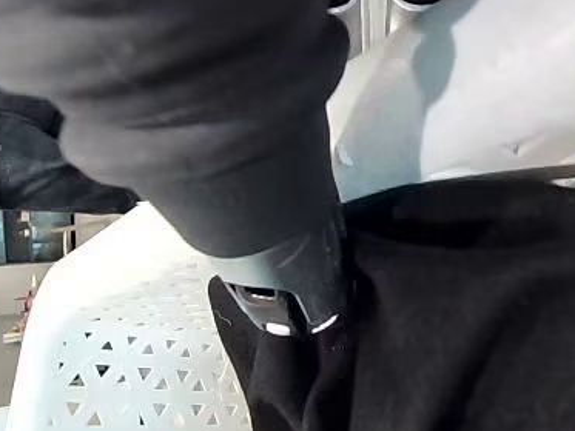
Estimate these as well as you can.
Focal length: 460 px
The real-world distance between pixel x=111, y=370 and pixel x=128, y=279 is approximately seventy-six millimetres.
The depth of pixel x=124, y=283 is one hundred forty-three millimetres.
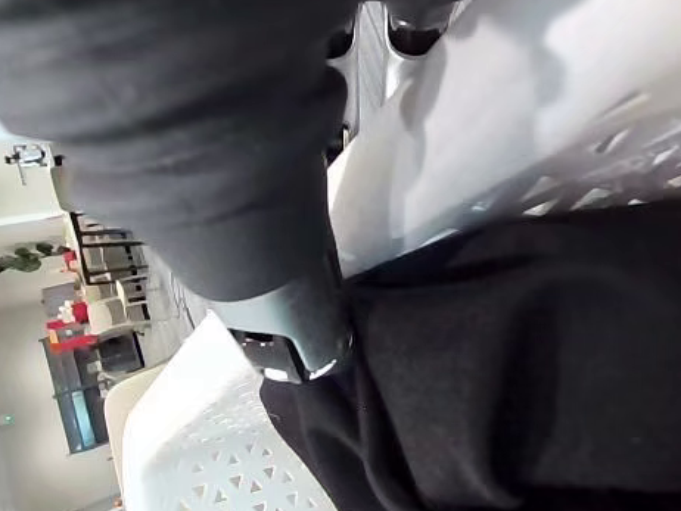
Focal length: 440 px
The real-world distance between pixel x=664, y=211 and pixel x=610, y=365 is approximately thirty-nine millimetres.
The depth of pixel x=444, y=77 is seventy-one millimetres.
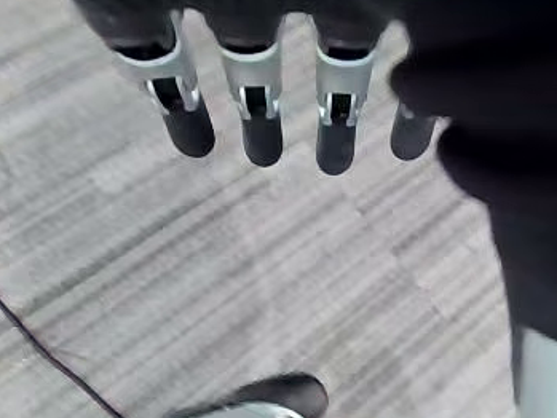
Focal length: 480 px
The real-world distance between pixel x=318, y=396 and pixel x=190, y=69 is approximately four hundred seven millimetres.
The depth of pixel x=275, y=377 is four hundred eighty-five millimetres.
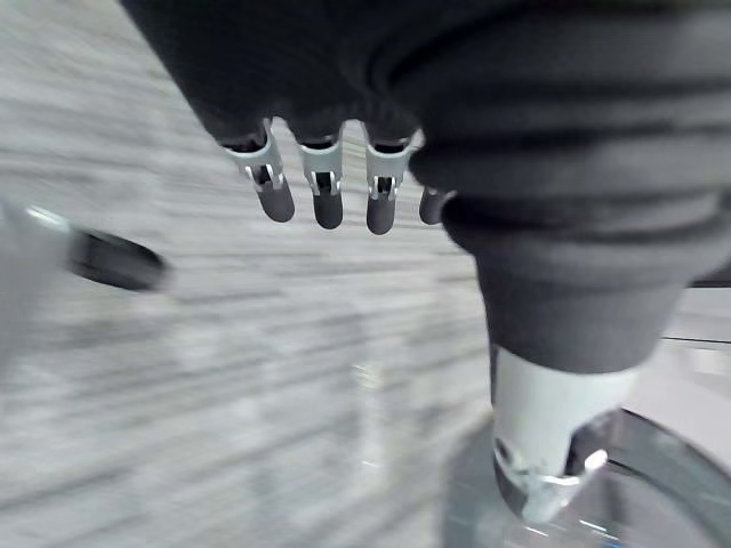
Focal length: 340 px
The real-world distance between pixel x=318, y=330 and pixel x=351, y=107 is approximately six hundred fourteen millimetres.
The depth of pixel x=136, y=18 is seventy-two millimetres.
